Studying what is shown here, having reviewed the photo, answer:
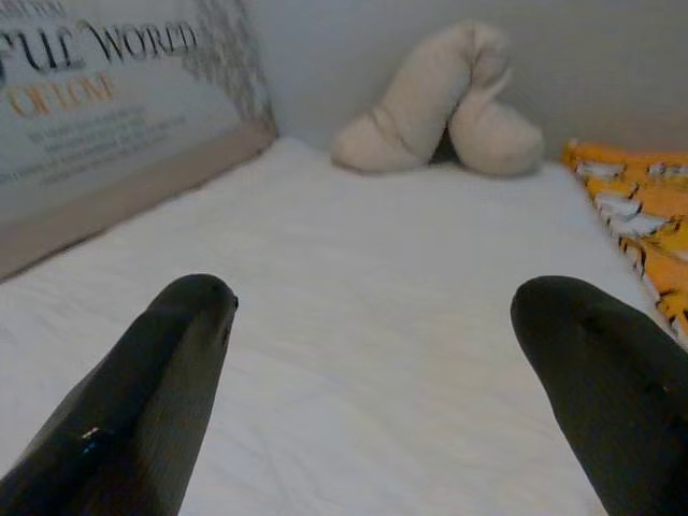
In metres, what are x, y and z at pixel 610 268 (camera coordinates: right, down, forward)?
(0.363, 0.023, 0.597)

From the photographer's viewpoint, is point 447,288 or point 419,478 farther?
point 447,288

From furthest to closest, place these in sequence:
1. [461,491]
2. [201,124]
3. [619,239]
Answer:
1. [201,124]
2. [619,239]
3. [461,491]

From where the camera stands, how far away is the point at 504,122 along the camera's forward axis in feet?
3.000

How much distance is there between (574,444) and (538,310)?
0.088 ft

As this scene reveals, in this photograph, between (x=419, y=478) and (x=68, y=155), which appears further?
(x=68, y=155)

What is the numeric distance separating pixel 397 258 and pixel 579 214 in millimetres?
365

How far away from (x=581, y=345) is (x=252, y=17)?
1244mm

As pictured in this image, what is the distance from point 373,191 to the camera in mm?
872

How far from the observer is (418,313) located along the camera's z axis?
51.6 cm

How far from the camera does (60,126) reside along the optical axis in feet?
2.184

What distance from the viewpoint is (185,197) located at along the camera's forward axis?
857mm

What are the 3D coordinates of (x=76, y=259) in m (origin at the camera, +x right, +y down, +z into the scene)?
(-0.389, 0.012, 0.635)

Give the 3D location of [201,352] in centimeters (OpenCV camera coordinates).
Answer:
(-2.7, 1.9, 8.2)

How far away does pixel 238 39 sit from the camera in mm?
1081

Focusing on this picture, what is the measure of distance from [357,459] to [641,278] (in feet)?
1.493

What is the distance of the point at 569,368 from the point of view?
0.083m

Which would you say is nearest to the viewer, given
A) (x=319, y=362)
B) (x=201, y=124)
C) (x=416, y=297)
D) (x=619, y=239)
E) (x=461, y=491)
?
(x=461, y=491)

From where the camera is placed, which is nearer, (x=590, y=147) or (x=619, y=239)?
(x=619, y=239)

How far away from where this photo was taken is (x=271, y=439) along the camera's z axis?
1.181 ft

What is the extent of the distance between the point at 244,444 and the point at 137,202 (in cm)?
56.6

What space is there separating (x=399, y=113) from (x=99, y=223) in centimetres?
63.4

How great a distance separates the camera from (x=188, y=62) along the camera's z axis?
3.006ft
